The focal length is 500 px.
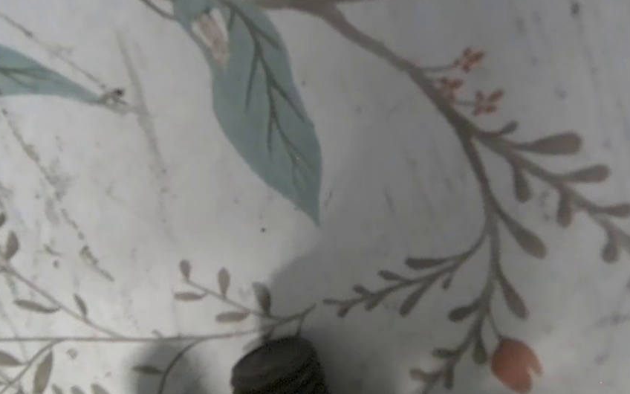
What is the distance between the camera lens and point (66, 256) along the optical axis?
9.7 centimetres

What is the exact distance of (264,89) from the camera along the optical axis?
0.08 m

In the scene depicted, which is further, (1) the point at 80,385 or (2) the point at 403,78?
(1) the point at 80,385

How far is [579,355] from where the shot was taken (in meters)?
0.09

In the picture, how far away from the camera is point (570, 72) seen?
7.3 centimetres

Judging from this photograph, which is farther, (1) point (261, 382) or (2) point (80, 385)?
(2) point (80, 385)

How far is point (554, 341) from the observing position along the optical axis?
8.5cm

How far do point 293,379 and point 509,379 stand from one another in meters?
0.04

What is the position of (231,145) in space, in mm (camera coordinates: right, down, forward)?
(-14, -8, 85)

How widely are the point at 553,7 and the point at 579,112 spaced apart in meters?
0.01

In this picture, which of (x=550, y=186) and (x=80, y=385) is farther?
(x=80, y=385)

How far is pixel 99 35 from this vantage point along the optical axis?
8.4 centimetres

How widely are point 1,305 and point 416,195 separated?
0.08 meters

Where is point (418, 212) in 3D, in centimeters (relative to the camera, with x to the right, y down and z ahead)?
(1.7, 0.2, 8.3)

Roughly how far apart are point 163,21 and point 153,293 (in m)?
0.05

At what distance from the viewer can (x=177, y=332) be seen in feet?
0.32

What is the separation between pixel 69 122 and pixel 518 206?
7.8 centimetres

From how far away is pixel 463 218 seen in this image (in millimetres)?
82

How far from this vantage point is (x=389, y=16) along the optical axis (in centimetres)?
7.5

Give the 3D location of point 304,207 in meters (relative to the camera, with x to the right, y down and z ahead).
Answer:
(-0.002, 0.002, 0.086)
